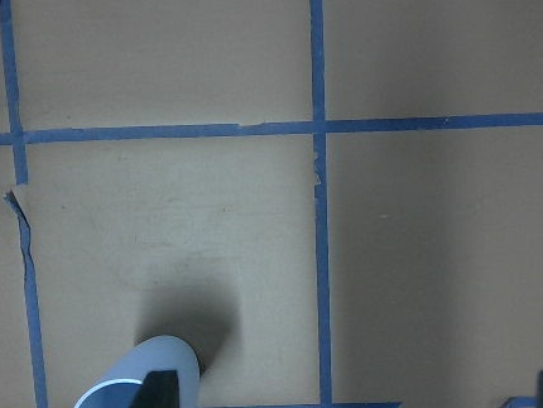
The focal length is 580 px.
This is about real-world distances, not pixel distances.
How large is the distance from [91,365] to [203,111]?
0.773 ft

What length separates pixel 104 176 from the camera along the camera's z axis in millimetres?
480

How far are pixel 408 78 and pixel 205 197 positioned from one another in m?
0.188

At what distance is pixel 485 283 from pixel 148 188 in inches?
11.31

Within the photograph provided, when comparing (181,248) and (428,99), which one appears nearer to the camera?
(428,99)

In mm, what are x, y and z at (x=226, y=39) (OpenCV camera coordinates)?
(-35, -128, 454)

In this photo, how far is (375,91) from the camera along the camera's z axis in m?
0.454

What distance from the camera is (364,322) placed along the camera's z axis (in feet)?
1.608

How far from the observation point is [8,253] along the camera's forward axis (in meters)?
0.497

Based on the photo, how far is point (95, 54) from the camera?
0.463 m

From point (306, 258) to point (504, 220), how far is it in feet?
0.541

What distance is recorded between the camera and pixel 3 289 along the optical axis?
0.504m

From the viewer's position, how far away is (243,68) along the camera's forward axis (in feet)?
1.500

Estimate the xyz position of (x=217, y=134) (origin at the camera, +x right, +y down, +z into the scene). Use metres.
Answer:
(-0.043, -0.056, 0.468)

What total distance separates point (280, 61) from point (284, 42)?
15 millimetres

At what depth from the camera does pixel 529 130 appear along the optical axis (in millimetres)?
452

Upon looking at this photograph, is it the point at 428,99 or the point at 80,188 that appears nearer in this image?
the point at 428,99

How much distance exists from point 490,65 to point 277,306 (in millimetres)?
260

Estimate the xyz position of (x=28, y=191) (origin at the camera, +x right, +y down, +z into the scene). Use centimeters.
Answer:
(-19.6, -1.1, 48.7)

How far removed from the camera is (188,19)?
453 mm

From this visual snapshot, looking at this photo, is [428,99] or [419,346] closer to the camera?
[428,99]
